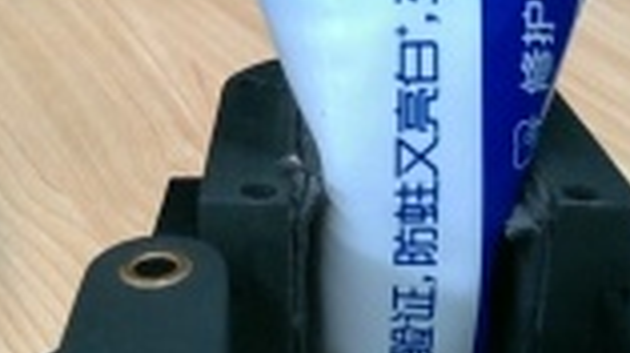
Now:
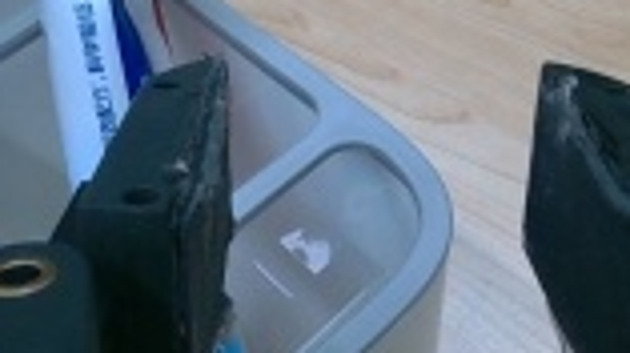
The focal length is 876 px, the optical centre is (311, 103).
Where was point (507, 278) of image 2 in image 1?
out of view
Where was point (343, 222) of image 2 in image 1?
out of view
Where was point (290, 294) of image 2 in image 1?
out of view
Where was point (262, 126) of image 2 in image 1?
out of view
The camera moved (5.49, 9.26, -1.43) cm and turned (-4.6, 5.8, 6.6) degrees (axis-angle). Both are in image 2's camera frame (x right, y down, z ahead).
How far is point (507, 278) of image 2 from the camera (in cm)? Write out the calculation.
In image 1: out of view, so can't triangulate
Depth: about 27.3 cm
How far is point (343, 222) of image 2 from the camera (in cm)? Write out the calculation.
In image 1: out of view, so can't triangulate
Depth: about 18.3 cm
